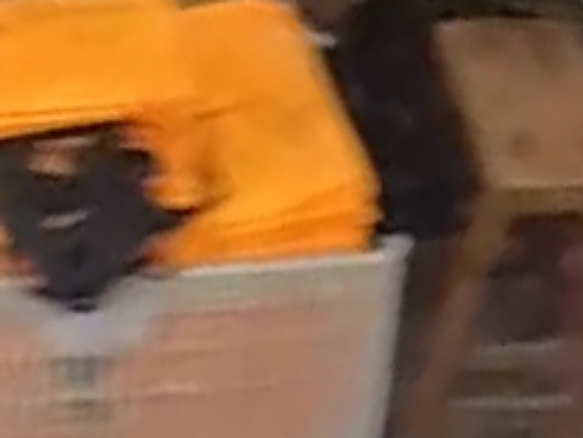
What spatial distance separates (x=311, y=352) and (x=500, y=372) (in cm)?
26.4

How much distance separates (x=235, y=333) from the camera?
1488 mm

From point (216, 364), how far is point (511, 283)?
586 mm

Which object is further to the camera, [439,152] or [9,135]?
[439,152]

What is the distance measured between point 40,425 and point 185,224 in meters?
0.279

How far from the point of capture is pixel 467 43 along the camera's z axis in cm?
157.7

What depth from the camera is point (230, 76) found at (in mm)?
1603

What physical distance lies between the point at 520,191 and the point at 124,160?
37.5 cm

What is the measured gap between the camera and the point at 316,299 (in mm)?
1480

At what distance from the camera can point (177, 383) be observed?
4.978 ft

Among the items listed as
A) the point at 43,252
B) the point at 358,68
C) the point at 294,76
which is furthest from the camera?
the point at 358,68

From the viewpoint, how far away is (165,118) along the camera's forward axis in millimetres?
1519

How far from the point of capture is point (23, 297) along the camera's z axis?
1.446 metres

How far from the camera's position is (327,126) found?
1588 mm

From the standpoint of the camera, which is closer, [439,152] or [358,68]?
[439,152]

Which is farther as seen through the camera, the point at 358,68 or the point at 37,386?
the point at 358,68

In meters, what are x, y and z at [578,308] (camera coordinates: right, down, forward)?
(0.316, 0.098, 1.700)

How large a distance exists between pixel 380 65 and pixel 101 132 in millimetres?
556

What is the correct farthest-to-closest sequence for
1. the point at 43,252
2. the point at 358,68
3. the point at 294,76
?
the point at 358,68
the point at 294,76
the point at 43,252

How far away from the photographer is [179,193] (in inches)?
56.21

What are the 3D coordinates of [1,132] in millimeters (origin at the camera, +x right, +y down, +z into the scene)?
(-271, -81, 1450)

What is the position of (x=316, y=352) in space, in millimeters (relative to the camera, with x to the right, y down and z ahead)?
(24, 131, 1512)

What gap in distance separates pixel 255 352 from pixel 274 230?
0.453 feet
